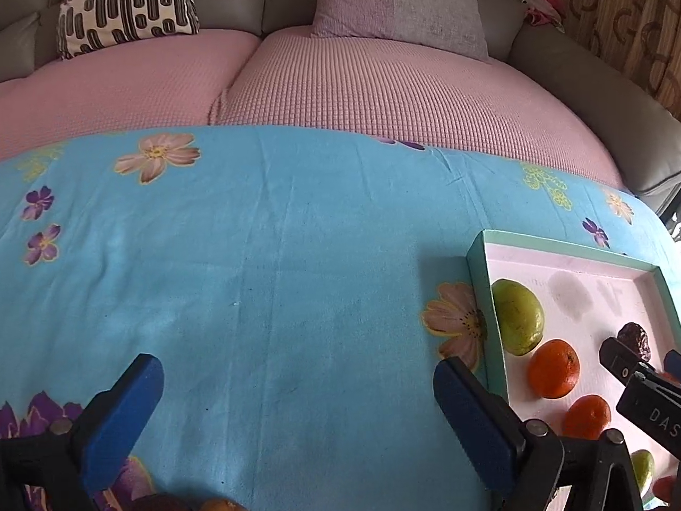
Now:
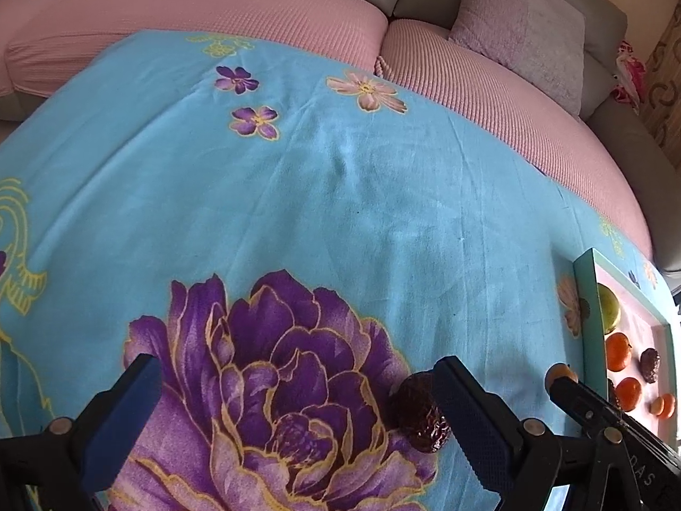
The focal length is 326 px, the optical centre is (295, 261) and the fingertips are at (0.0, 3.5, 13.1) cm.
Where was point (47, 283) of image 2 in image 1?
out of view
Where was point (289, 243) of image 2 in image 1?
[48, 365]
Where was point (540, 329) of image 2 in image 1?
[373, 394]
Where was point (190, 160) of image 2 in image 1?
out of view
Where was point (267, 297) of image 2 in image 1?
[34, 416]
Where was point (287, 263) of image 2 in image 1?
[46, 384]
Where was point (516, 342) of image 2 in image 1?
[317, 426]
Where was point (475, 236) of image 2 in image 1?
[261, 291]
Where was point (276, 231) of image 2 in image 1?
[41, 356]
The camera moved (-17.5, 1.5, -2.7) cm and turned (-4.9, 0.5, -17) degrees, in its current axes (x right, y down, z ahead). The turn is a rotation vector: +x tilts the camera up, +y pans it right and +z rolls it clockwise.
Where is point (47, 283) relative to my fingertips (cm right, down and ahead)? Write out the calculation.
Same point in image 1: out of view, so can't triangulate
Depth by eye: about 14.2 cm
Right of the camera: about -13.8 cm
Down from the camera: about 1.2 cm
From the fingertips = (right, down, depth) - fingertips = (-13.8, 1.2, 14.2) - (0.0, 3.5, 13.1) = (-13.8, -2.3, 1.1) cm
Between the fingers? no
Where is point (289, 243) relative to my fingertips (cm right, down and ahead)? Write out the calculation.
Same point in image 1: (48, 365)
Lens distortion: too large to triangulate
Depth by eye: about 19.4 cm
Right of the camera = (x - centre x) * depth / focal length = (289 - 295) * 19.4 / 326 = -0.4 cm
Down from the camera = (y - centre y) * depth / focal length = (243 - 261) * 19.4 / 326 = -1.1 cm
From the fingertips = (right, down, depth) - fingertips = (-0.4, -1.1, 19.4) - (0.0, 3.5, 13.1) = (-0.4, -4.6, 6.3) cm
Between the fingers? no
